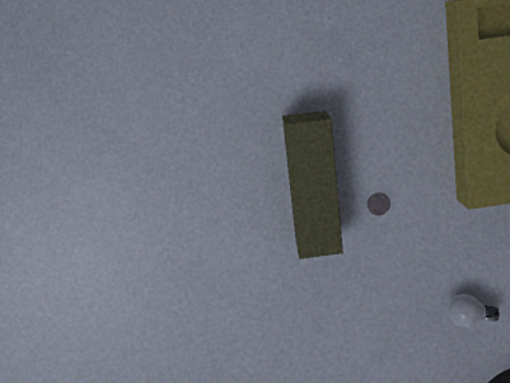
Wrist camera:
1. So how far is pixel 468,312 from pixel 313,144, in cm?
18.4
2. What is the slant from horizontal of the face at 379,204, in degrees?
0
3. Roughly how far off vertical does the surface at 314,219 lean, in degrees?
90
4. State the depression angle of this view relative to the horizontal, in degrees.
74
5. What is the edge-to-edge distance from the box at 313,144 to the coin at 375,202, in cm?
2.5
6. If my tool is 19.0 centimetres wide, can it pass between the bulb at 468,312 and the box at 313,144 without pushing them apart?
No.
